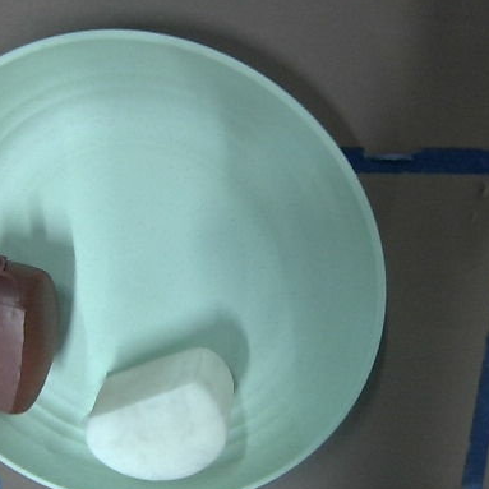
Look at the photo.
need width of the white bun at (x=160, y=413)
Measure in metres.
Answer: 0.063
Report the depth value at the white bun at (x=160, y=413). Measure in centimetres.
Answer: 23.2
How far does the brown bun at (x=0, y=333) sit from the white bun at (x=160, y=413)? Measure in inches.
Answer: 2.7
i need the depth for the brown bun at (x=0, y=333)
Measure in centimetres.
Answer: 22.2
